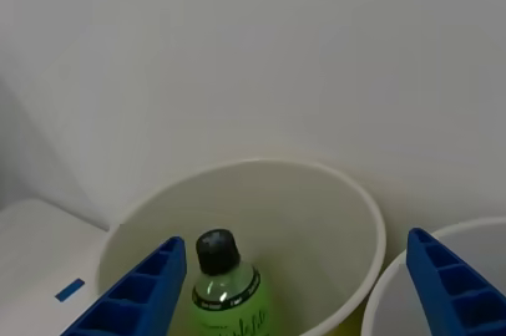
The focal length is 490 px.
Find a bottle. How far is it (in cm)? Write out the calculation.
Location: (231, 305)
Opposite edges: (192, 297), (264, 287)
Size in the image = sqrt((264 - 192)^2 + (297 - 287)^2) = 73 px
True size: about 5.4 cm
Depth = focal length * true size / size in the image = 490 * 5.4 / 73 = 36.2 cm
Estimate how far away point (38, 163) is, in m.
0.750
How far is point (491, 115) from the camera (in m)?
0.315
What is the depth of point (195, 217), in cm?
42.9
